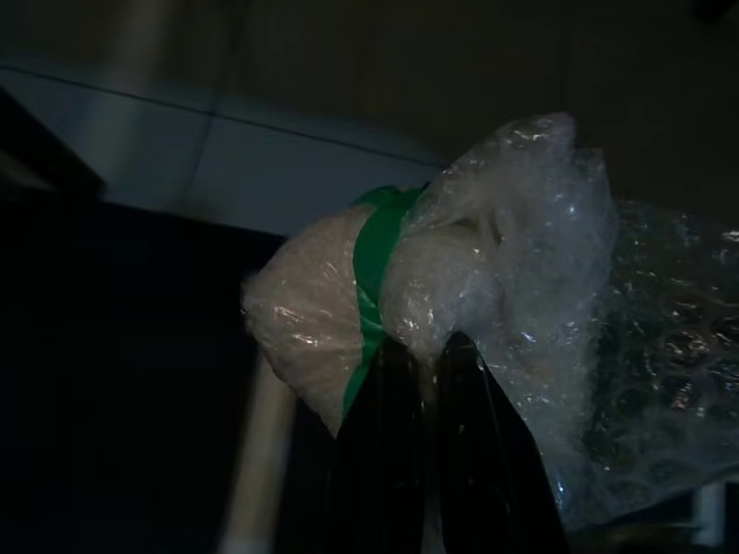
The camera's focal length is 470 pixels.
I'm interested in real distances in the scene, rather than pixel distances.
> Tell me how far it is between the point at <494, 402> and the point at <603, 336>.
Roughly 6.7 cm in a straight line.
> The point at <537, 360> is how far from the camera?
Estimated at 12.0 cm.
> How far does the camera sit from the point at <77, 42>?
Looks like 83.0 cm.
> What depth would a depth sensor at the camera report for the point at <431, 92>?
Its depth is about 85.9 cm.
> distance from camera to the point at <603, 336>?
Looks like 13.0 cm.
